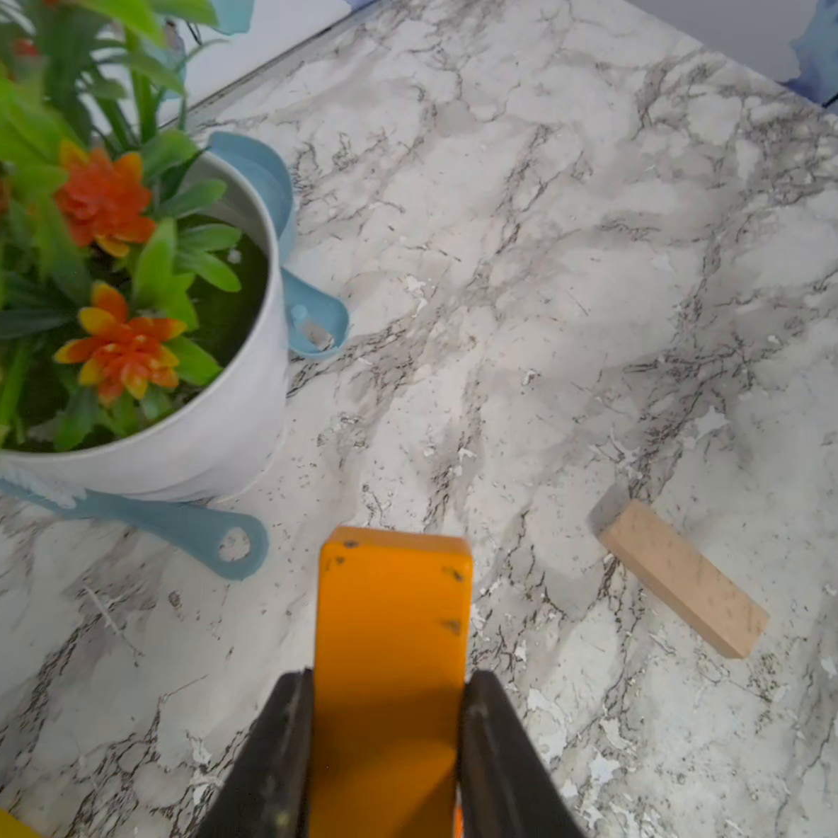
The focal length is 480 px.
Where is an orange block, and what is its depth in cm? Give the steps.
Location: (395, 582)
Edges: (313, 681), (462, 690)
Span in pixels = sqrt((462 - 313)^2 + (690 - 681)^2) = 149 px
Actual span: about 2.5 cm
Distance from the camera = focal length * actual span / span in pixels = 480 * 2.5 / 149 = 8.1 cm
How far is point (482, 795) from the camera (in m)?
0.07
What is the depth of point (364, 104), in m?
0.37
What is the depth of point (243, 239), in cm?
17.0
